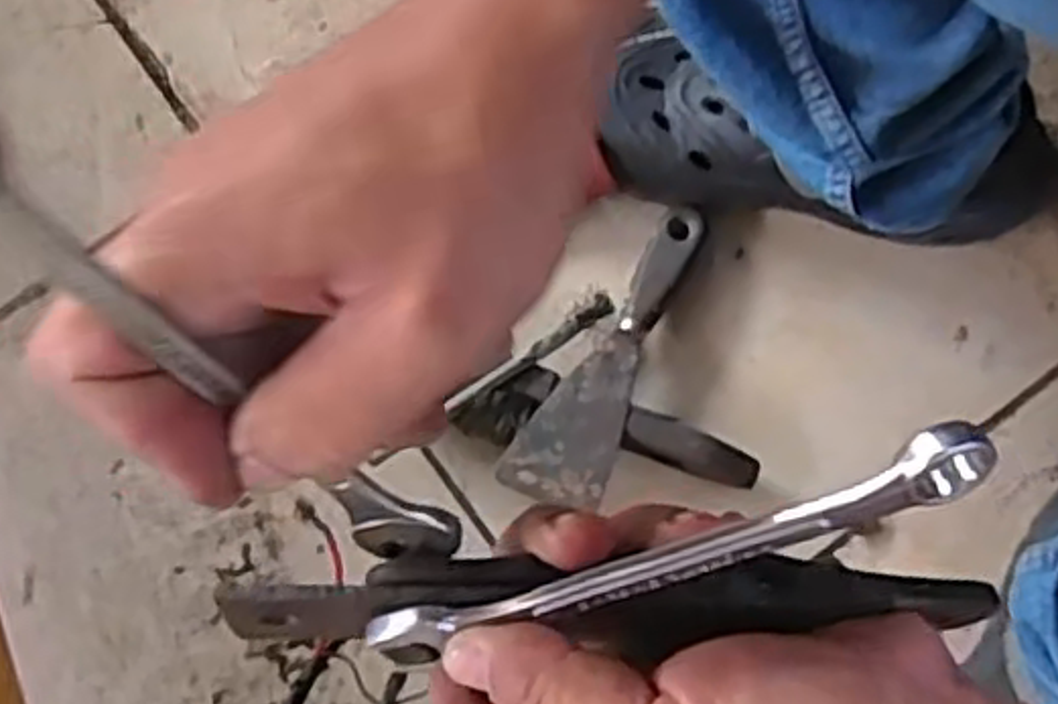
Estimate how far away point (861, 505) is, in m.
0.249
